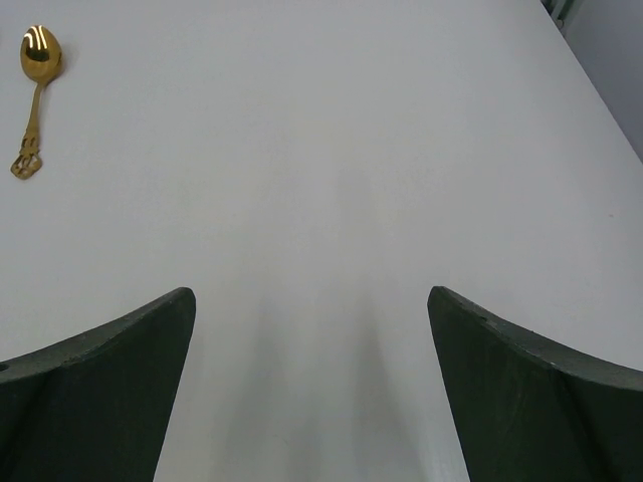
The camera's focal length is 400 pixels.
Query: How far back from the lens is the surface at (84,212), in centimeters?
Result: 26.6 centimeters
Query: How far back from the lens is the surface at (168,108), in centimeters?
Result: 32.2 centimeters
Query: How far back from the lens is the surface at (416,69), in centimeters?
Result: 35.4 centimeters
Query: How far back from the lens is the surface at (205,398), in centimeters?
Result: 20.3 centimeters
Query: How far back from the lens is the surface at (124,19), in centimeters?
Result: 39.3 centimeters
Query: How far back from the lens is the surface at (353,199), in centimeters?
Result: 27.4 centimeters
